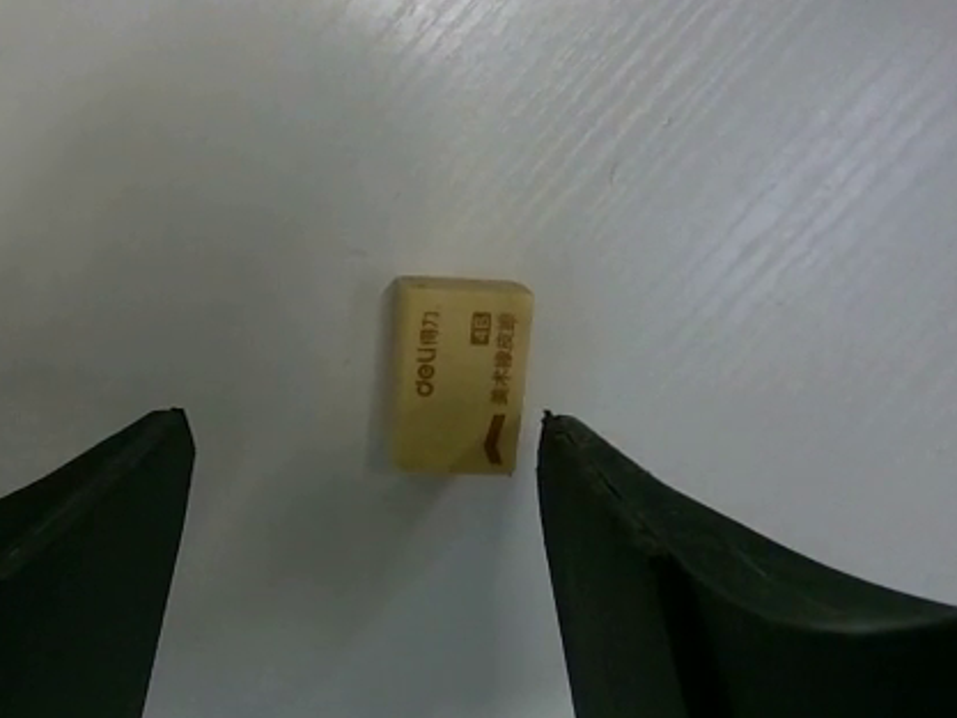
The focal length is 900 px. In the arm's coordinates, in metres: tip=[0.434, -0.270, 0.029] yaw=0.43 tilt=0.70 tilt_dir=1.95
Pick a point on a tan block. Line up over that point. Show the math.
Tan block: at (460, 377)
Where the gripper would land: (355, 413)
Gap right in the picture ~ 0.017 m
Gap up in the picture ~ 0.009 m
Picture right, in the arm's axes = (cos(yaw), sin(yaw)) = (cos(0.43), sin(0.43)) = (0.909, 0.417)
Picture up, in the arm's axes = (-sin(yaw), cos(yaw)) = (-0.417, 0.909)
Move = gap right * picture right + gap up * picture up = 0.017 * (0.909, 0.417) + 0.009 * (-0.417, 0.909) = (0.012, 0.015) m
Goal = tip + move = (0.434, -0.270) + (0.012, 0.015) = (0.446, -0.255) m
Distance to move = sqrt(0.012**2 + 0.015**2) = 0.019 m
Lined up to begin with (within 0.02 m)? 0.019 < 0.02, so yes
